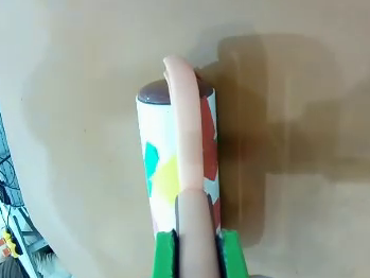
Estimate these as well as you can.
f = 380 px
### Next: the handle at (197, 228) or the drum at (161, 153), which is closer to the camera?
The handle.

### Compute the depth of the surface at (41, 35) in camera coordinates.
Around 41 centimetres.

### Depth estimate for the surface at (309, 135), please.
Around 18 centimetres.

